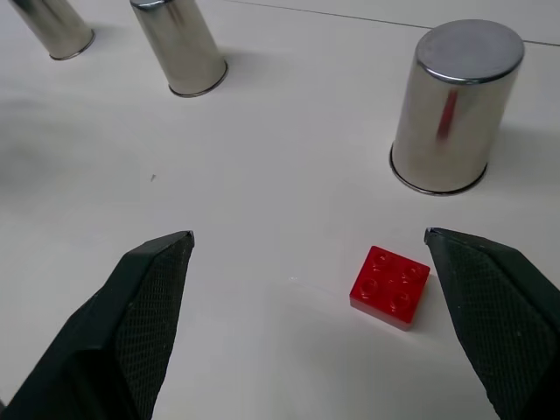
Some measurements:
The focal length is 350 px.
Please work out how wide the small red block is.
(A) 1.2 inches
(B) 2.4 inches
Answer:
(A)
